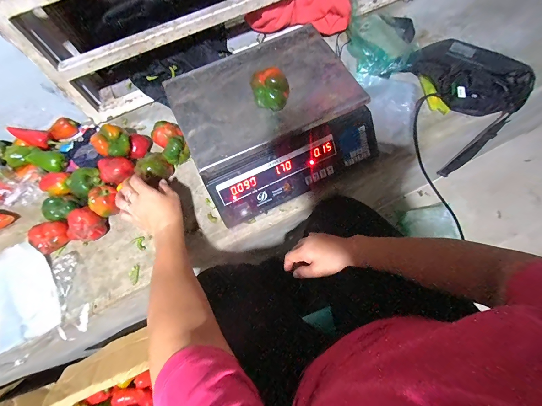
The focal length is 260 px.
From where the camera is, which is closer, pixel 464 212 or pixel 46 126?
pixel 46 126

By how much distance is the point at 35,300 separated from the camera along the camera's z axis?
47.6 cm

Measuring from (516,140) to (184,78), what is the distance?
4.051ft

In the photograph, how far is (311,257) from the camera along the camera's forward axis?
17.04 inches

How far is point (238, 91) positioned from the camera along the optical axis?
49.2 centimetres

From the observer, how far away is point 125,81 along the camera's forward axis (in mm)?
625

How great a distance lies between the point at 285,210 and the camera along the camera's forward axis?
0.53m

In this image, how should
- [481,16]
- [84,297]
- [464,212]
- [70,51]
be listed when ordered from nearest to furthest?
[84,297] → [70,51] → [481,16] → [464,212]

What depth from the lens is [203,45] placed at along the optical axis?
0.63 metres

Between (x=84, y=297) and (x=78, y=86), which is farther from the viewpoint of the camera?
(x=78, y=86)

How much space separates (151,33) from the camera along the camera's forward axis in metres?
0.52

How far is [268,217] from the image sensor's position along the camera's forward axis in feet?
1.69

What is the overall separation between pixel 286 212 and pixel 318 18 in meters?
0.49

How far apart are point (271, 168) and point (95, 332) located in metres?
0.59

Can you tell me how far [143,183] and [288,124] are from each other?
273 mm

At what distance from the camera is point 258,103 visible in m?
0.46

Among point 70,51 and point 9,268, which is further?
point 70,51

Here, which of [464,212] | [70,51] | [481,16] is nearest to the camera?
[70,51]

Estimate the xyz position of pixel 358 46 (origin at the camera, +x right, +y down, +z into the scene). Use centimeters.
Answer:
(21.5, -38.4, 63.6)

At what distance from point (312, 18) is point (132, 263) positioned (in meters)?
0.69

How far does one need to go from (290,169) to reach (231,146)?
0.12m

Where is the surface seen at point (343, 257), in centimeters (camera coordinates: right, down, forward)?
(11.5, 8.7, 41.5)

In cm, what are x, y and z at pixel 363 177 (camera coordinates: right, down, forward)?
(19.5, -5.4, 54.5)
